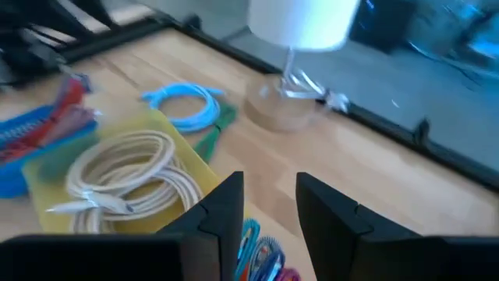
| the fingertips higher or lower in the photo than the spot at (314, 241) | higher |
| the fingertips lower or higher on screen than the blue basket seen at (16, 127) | lower |
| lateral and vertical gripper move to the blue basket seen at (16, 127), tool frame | left: 35.8 cm; down: 5.9 cm |
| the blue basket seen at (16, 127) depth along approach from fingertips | 26.3 cm |
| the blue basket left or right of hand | left |
